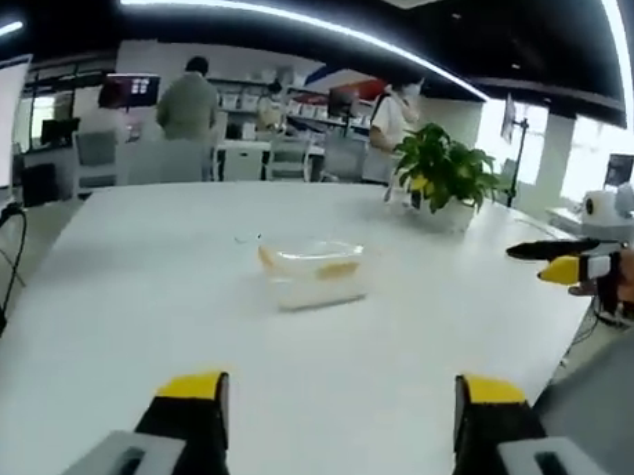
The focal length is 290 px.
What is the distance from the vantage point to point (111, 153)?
1.77 m

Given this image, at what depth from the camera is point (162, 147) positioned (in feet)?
4.06

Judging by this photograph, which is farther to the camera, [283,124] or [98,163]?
[283,124]

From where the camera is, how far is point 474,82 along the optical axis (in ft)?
15.69

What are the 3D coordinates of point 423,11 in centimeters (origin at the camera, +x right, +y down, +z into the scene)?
(130.6, -298.2, 277.3)

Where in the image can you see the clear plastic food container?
[314,274]

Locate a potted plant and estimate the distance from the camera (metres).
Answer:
[442, 173], 0.785 metres

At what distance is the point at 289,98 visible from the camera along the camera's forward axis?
562.7cm

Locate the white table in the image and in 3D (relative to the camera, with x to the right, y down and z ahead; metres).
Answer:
(113, 314), at (-0.288, 0.104, 0.326)

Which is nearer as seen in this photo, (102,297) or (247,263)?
(102,297)

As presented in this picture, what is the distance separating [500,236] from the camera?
3.109 ft

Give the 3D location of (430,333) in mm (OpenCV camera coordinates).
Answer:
(164, 141, 387)

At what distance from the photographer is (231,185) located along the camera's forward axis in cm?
111.4

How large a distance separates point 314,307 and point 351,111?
14.874ft

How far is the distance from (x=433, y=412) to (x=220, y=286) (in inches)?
13.86

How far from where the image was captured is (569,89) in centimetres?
308.2

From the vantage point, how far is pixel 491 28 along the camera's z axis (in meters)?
2.59

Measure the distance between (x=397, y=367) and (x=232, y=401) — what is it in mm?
195

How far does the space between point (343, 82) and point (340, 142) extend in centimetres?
424.1

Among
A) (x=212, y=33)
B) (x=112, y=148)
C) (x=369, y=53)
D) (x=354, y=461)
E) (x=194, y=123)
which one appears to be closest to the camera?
(x=354, y=461)
